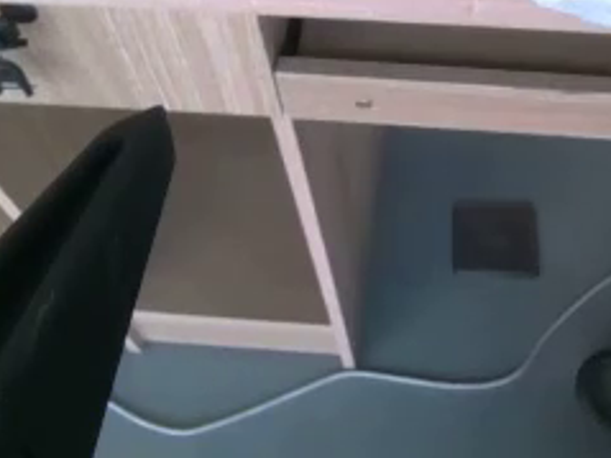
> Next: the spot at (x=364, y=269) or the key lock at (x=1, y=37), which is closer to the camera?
key lock at (x=1, y=37)
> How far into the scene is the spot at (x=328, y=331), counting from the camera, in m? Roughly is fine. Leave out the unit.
1.01
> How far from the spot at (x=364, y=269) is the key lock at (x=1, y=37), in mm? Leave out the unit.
664
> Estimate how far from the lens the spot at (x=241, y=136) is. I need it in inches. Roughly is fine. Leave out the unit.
44
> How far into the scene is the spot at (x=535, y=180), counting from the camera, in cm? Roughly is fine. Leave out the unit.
118
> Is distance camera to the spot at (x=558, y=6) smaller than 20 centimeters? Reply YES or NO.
NO.
